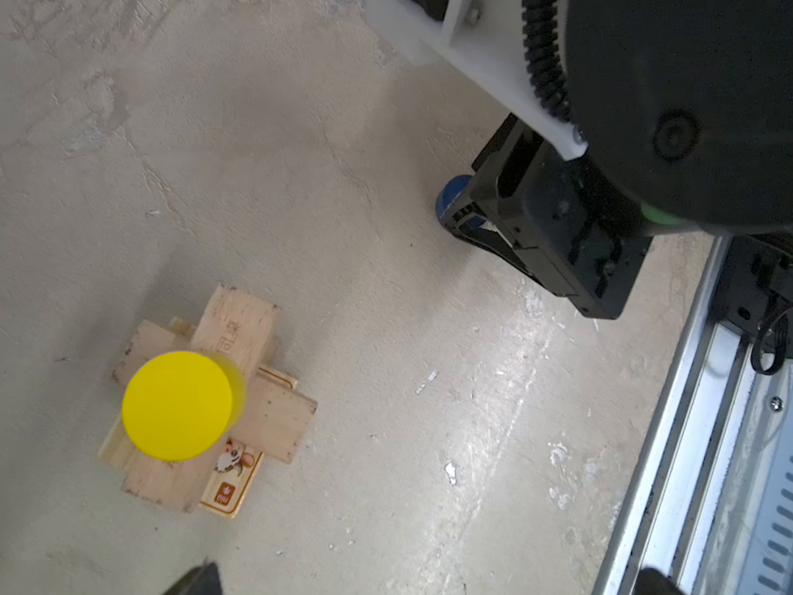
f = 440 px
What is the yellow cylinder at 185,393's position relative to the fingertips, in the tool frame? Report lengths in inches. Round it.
left: 3 inches; up: 0 inches; forward: 2 inches
